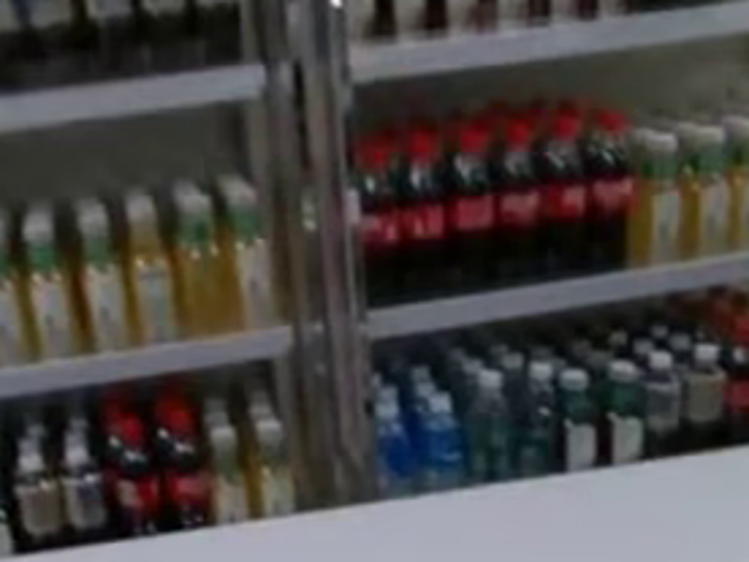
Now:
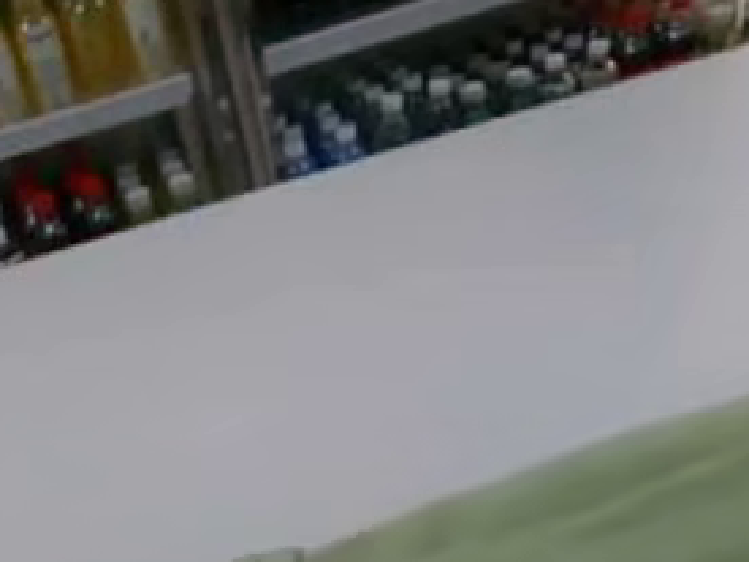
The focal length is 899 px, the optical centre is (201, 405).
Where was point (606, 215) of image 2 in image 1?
out of view
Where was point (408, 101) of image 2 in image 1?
[507, 380]
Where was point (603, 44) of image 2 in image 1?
[711, 350]
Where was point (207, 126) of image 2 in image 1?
[302, 377]
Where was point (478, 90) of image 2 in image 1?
[580, 379]
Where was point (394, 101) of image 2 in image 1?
[493, 378]
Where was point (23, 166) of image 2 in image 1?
[114, 386]
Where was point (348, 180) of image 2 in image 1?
[452, 506]
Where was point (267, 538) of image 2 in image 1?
out of view
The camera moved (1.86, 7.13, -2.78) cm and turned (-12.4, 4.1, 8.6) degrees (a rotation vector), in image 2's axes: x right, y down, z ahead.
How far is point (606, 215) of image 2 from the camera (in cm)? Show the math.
Match in image 1: out of view, so can't triangulate
Depth by eye: about 50.2 cm
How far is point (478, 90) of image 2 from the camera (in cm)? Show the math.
Match in image 1: (580, 379)
Lens distortion: small
With the camera's turn undone = (580, 379) rotated by (12.4, -4.1, -8.6) degrees = (496, 131)
Disparity in y = 131 - 90 = 41 px
Pixels from centre = 131 - 405 = -274 px
Depth = (focal length * move down - pixels from centre * move ahead) / disparity = (899 * 7.13 - (-274) * (-2.78)) / 41 = (6409.87 - 761.72) / 41 = 5648.15 / 41 = 137.8 cm
